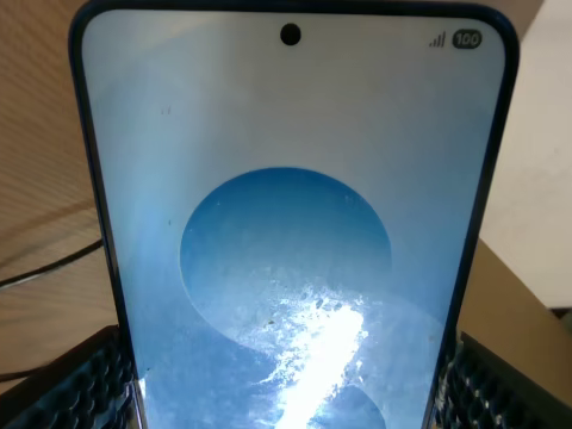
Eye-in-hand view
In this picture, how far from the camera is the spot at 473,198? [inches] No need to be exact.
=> About 3 in.
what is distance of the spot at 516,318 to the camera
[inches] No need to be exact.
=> About 34 in.
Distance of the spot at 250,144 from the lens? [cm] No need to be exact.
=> About 7 cm.
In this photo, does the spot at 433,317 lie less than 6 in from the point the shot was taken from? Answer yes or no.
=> Yes.
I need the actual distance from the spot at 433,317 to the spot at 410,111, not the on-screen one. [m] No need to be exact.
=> About 0.04 m.
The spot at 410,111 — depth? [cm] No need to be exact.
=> About 7 cm.
